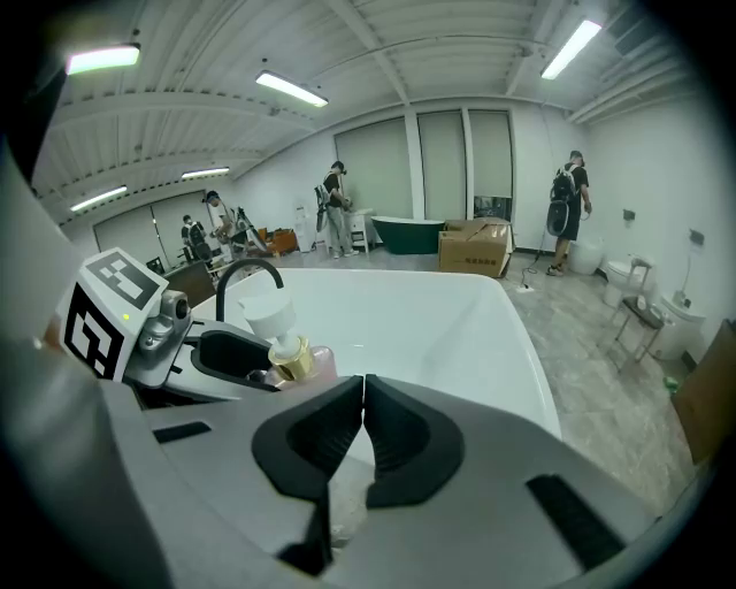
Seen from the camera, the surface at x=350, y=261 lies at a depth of 123 inches.
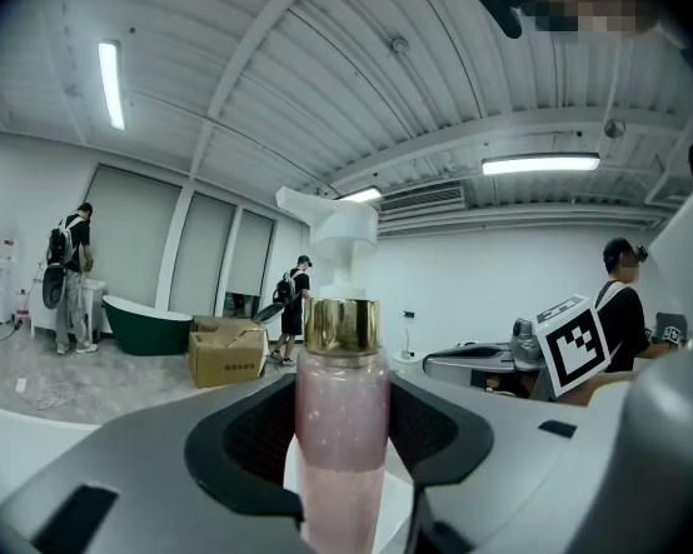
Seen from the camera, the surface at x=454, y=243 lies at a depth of 113 inches.
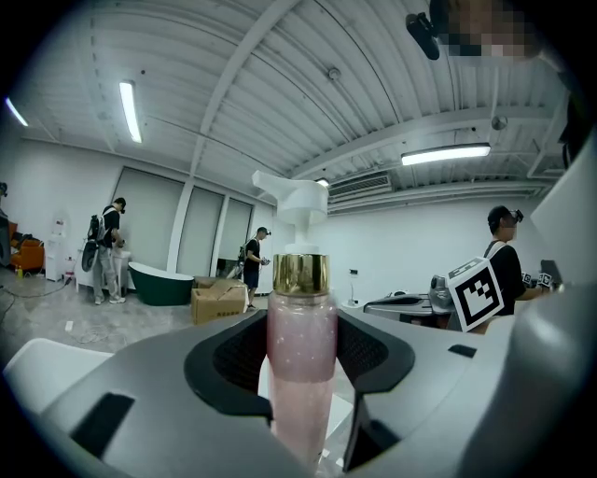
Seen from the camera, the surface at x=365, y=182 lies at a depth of 95 inches.
